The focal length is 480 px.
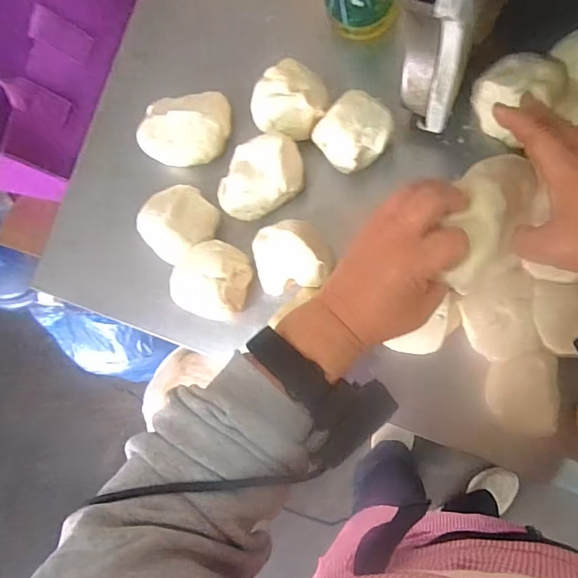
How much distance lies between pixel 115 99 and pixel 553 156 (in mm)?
449

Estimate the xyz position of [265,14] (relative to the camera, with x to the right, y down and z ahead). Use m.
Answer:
(-0.019, -0.284, 0.550)

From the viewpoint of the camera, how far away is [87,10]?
63.0 cm

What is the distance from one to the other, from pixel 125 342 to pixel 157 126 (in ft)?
1.893

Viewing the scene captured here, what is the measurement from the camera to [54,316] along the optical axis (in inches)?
40.33

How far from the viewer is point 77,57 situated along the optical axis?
0.642 meters

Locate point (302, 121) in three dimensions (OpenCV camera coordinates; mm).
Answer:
(17, -155, 478)

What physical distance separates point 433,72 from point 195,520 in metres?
0.378

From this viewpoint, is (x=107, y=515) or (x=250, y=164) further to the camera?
(x=250, y=164)

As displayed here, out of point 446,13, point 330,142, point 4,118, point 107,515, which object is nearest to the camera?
point 107,515

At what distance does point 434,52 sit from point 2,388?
1.624 m

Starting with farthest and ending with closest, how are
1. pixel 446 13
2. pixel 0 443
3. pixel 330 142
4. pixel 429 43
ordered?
pixel 0 443 > pixel 330 142 > pixel 429 43 > pixel 446 13

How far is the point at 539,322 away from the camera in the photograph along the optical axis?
1.246 feet

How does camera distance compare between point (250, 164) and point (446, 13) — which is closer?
point (446, 13)

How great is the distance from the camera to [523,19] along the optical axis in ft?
1.768

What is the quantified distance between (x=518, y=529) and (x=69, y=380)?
1498 mm

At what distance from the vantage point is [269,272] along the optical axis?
0.465 meters

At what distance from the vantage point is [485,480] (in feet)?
3.563

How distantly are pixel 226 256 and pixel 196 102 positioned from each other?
16.4cm

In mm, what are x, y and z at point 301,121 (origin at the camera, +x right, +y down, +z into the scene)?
(16, -155, 478)

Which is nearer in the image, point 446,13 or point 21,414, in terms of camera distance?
point 446,13

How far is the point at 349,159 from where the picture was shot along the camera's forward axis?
45.5 cm

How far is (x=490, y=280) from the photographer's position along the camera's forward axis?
397 millimetres
